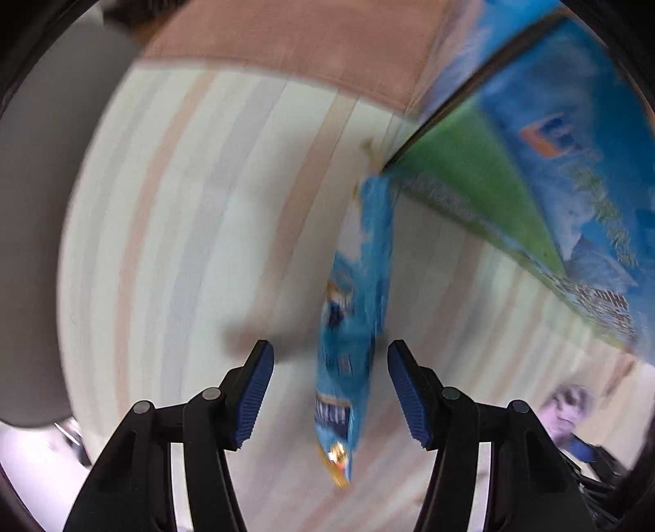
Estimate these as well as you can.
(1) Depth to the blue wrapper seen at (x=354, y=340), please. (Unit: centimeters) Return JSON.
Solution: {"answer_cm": 9.6}
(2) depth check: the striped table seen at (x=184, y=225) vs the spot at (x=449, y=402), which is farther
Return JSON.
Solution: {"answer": "striped table seen at (x=184, y=225)"}
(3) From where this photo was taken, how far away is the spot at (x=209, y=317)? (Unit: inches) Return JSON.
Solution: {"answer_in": 4.3}
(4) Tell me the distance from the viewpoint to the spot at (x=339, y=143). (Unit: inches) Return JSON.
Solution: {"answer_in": 4.0}
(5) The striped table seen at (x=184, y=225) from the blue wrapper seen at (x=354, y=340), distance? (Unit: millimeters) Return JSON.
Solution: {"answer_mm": 91}
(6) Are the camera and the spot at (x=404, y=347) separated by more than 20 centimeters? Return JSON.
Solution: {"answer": false}
